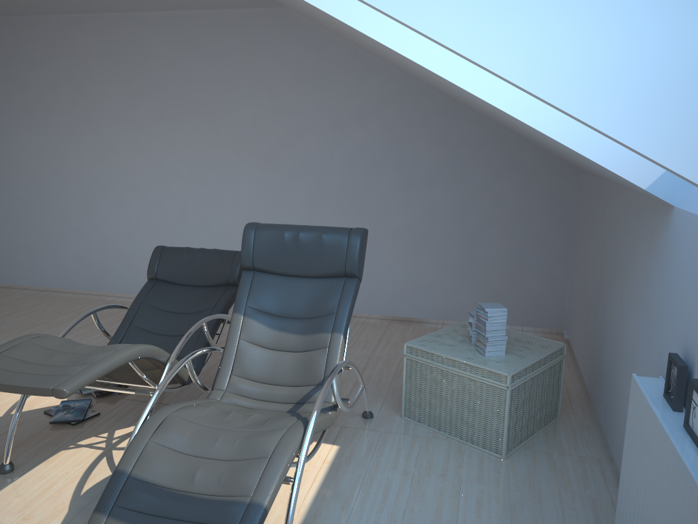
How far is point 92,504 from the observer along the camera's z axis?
2.94 m

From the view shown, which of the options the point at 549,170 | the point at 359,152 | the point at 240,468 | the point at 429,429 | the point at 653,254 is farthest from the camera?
the point at 359,152

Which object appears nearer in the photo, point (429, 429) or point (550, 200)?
point (429, 429)

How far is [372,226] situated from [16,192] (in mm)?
4020

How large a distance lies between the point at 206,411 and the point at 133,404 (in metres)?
1.47

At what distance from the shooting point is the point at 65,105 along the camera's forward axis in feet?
20.8

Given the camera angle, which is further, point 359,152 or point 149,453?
point 359,152

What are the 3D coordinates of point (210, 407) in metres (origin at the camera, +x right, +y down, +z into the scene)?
(-0.66, 0.69, 2.86)

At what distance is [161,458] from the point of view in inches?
96.5

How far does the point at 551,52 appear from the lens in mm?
1293

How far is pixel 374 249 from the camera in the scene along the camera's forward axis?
19.3 feet

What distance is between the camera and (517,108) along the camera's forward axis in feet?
8.63

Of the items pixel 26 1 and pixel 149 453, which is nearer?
pixel 149 453

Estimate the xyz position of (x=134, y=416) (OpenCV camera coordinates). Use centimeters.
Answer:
(-137, 99, 386)

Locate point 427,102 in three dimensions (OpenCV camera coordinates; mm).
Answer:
(711, -1450, 5506)

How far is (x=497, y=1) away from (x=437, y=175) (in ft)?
14.3

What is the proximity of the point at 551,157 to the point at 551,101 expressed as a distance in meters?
4.30

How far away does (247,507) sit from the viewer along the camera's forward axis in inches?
87.4

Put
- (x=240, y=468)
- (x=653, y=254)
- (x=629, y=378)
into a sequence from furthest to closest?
(x=629, y=378) → (x=653, y=254) → (x=240, y=468)

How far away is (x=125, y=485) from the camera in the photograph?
2344 millimetres

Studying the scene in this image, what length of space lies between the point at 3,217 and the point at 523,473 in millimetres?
6204

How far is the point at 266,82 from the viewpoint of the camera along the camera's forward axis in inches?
229

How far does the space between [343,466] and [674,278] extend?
1.92 m
